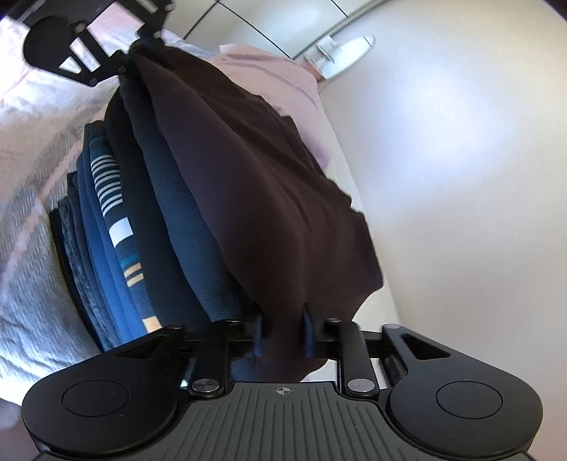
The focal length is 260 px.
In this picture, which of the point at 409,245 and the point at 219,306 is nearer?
the point at 219,306

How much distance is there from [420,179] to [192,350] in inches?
29.95

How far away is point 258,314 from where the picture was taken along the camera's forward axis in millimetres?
109

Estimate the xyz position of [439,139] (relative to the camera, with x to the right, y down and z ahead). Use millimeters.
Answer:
(465, -325, 660)

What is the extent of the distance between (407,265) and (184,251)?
623mm

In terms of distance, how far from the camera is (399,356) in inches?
2.70

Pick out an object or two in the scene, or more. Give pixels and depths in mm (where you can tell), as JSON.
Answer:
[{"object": "brown garment", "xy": [255, 184], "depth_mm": 124}, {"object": "white fitting", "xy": [340, 53]}]

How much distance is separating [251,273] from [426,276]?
1.940 feet

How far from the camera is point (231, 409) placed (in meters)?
0.049

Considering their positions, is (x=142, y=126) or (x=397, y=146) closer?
(x=142, y=126)

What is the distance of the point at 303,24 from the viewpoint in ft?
4.735

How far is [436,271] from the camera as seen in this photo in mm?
569

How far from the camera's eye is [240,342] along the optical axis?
3.42 inches

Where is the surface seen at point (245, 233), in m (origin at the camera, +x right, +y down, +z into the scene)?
(-0.018, -0.006, 0.119)

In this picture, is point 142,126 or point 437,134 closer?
point 142,126

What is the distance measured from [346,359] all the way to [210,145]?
0.114 metres

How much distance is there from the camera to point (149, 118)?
0.140 meters

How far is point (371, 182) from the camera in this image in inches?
31.34
